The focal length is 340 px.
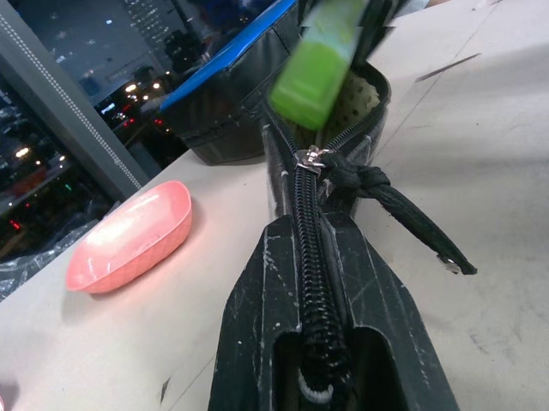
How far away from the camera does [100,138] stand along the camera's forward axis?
2.670 feet

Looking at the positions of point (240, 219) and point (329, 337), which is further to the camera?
point (240, 219)

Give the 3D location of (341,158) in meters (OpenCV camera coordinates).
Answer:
(0.020, -0.015, 0.100)

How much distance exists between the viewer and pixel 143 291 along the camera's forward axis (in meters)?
0.340

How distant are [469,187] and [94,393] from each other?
31.1cm

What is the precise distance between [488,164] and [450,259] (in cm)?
16.6

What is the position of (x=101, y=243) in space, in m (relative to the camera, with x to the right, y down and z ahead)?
(-0.212, 0.044, 0.412)

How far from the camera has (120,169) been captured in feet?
2.830

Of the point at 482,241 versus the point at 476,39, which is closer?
the point at 482,241

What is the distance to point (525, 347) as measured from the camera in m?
0.138

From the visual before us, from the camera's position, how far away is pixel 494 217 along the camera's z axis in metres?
0.195

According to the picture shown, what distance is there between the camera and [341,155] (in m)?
0.104

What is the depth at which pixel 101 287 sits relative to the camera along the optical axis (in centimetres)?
34.0

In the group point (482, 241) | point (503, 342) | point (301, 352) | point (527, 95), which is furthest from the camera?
point (527, 95)

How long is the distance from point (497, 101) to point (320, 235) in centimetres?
28.8

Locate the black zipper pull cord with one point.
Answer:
(403, 215)

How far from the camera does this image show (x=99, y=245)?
0.411m

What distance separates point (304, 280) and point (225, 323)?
0.67 inches
